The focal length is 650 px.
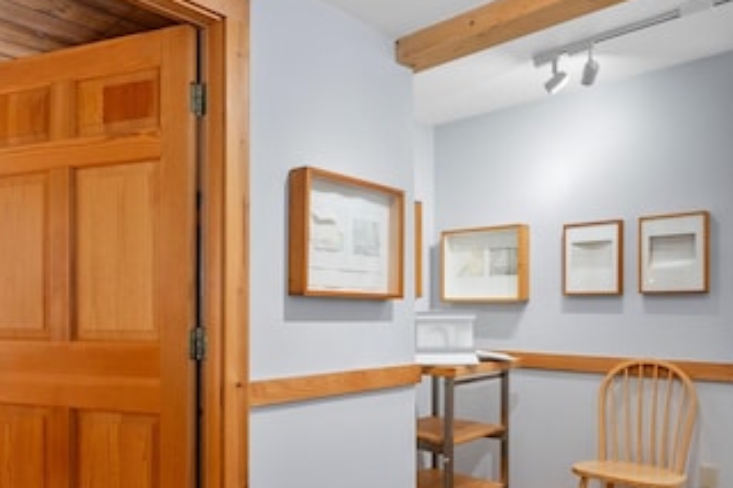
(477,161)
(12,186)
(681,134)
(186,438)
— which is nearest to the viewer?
(186,438)

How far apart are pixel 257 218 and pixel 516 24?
46.1 inches

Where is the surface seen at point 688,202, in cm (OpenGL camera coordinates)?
(153, 19, -321)

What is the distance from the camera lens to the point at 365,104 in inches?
103

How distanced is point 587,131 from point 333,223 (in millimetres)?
1831

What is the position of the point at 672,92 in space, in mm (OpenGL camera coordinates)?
(1479, 723, -3295)

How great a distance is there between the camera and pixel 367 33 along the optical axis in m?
2.66

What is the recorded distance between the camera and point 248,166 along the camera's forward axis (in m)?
2.15

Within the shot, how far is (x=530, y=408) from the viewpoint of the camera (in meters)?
3.61

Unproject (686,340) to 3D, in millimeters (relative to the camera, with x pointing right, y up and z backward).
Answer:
(1519, -468, -3152)

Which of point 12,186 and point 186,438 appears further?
point 12,186

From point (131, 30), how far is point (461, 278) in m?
2.25

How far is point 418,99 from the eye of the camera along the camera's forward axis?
3.69 metres

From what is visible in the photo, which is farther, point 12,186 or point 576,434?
point 576,434

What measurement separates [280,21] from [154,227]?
0.83 m

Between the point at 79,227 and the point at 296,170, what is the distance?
788mm

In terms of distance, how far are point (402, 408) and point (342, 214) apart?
885 millimetres

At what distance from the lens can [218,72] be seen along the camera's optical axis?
6.91 feet

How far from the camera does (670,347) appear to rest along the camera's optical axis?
3.20 meters

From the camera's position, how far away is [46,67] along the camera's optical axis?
2.37 metres

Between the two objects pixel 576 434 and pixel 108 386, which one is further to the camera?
pixel 576 434

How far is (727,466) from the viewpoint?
2955mm

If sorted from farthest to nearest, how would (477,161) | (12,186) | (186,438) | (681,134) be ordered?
(477,161), (681,134), (12,186), (186,438)
